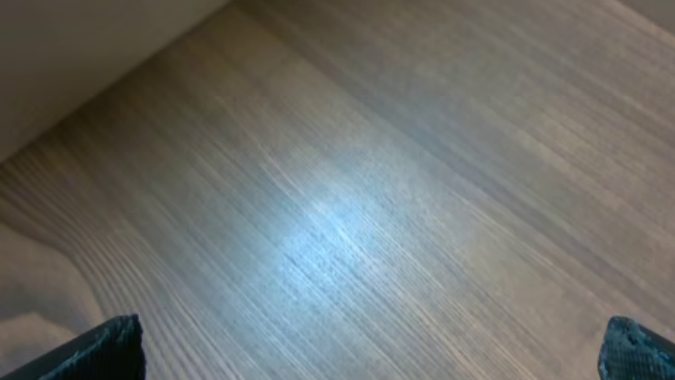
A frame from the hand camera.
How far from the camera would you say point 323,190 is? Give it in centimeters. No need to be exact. 43 cm
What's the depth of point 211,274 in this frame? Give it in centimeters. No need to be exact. 41 cm
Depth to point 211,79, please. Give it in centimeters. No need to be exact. 49 cm
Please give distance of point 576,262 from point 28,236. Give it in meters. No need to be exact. 0.48 m
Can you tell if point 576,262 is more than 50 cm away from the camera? no
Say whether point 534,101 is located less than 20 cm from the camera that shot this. no
